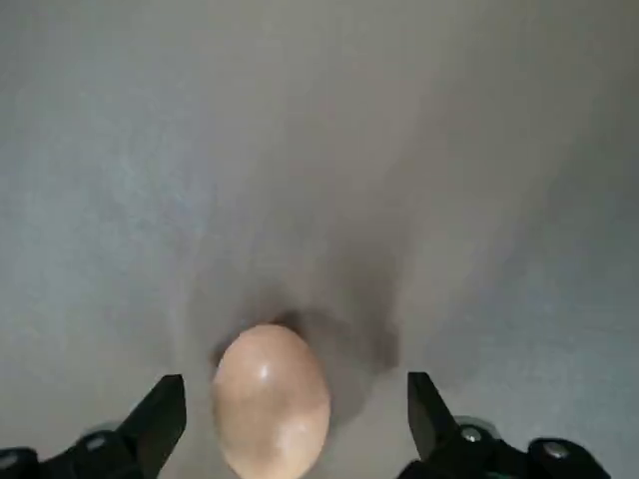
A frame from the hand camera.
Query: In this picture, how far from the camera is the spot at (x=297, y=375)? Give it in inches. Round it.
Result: 5 in.
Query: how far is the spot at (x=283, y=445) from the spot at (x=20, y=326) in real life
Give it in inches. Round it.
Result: 5 in.
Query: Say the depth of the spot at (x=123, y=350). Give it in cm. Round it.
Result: 16 cm.
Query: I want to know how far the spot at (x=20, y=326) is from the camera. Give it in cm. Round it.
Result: 16 cm.
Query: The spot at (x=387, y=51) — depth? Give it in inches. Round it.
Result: 5 in.
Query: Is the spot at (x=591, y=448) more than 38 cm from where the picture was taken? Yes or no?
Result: No.
